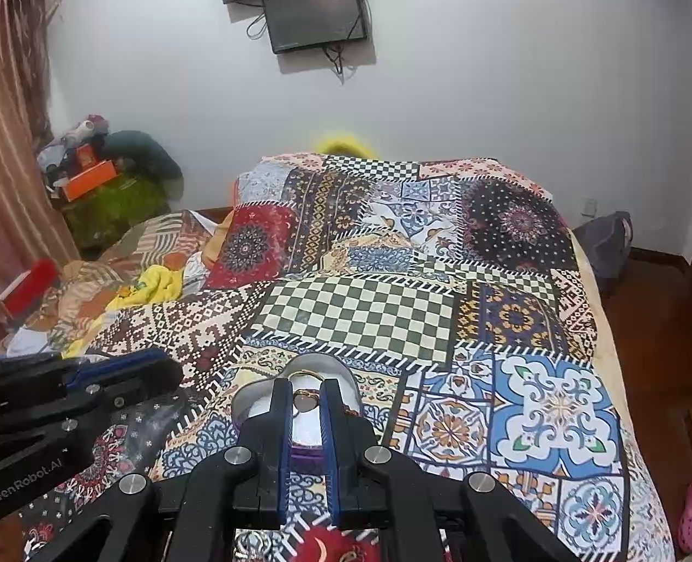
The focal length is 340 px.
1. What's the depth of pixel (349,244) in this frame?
23.3 inches
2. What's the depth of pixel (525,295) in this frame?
15.2 inches
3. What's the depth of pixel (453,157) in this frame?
54.3 inches
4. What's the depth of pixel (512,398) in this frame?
10.2 inches
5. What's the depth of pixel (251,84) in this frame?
51.6 inches
